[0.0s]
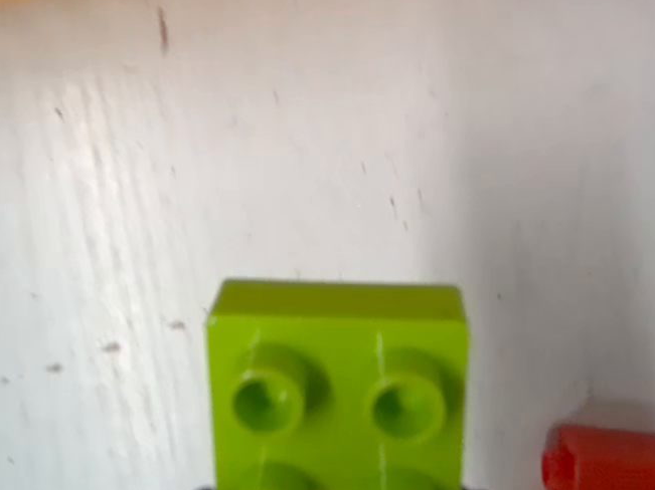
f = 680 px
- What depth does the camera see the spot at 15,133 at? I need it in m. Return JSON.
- {"answer_m": 0.174}
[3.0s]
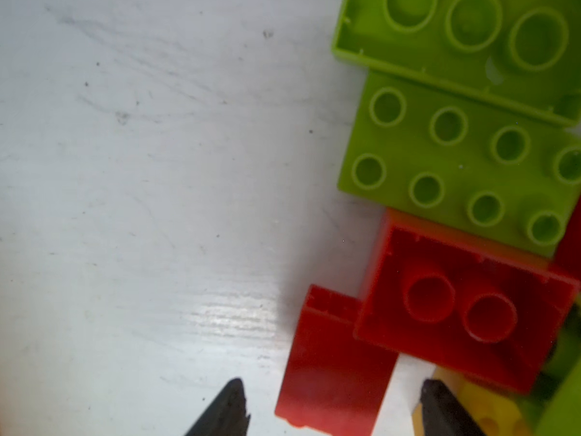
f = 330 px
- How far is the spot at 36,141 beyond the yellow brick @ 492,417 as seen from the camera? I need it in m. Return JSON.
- {"answer_m": 0.036}
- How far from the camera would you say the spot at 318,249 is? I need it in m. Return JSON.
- {"answer_m": 0.108}
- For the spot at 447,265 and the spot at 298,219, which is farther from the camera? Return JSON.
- {"answer": "spot at 298,219"}
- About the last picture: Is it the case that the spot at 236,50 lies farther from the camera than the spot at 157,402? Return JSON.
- {"answer": false}
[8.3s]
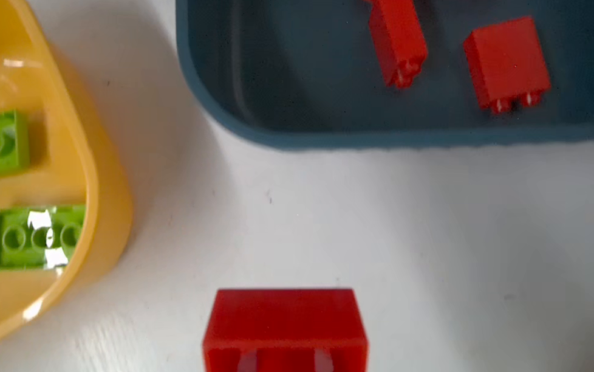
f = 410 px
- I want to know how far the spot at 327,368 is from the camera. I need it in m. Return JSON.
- {"answer_m": 0.081}
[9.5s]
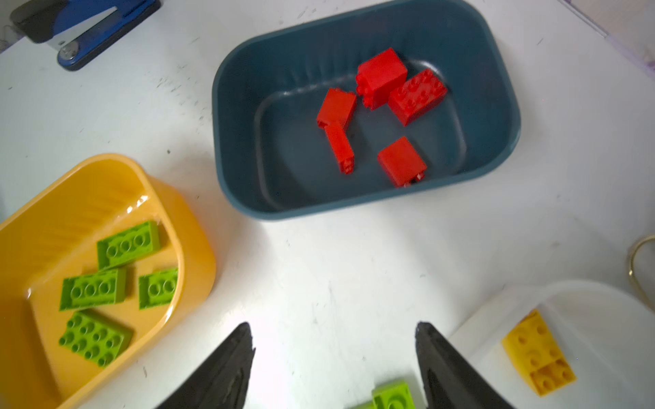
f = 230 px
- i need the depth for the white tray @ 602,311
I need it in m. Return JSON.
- {"answer_m": 0.167}
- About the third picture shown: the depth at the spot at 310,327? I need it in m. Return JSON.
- {"answer_m": 0.082}
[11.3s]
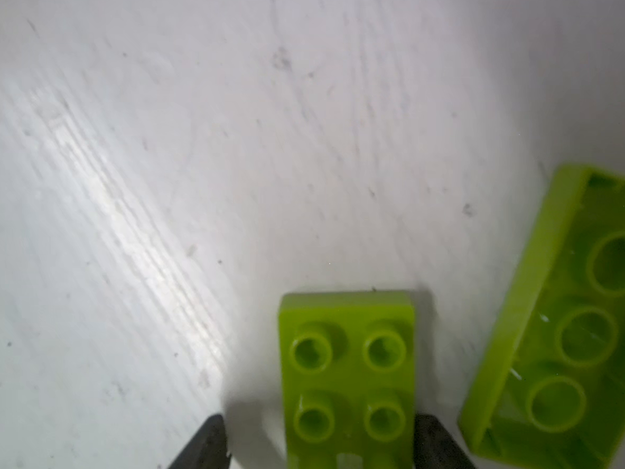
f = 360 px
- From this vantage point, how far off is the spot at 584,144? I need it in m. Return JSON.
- {"answer_m": 0.080}
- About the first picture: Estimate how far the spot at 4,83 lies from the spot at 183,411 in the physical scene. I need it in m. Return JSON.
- {"answer_m": 0.092}
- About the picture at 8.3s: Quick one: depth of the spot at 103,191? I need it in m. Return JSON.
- {"answer_m": 0.172}
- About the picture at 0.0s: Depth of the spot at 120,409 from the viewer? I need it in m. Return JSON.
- {"answer_m": 0.185}
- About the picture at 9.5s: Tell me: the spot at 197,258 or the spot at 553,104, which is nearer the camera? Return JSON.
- {"answer": "spot at 197,258"}
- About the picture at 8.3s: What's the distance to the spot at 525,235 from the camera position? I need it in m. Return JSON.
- {"answer_m": 0.226}
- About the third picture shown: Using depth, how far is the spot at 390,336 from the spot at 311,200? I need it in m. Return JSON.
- {"answer_m": 0.079}
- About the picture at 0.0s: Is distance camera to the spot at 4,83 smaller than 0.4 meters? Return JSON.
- {"answer": true}
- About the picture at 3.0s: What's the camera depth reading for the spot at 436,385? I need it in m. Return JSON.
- {"answer_m": 0.085}
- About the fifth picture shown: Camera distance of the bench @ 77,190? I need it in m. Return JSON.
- {"answer_m": 0.086}
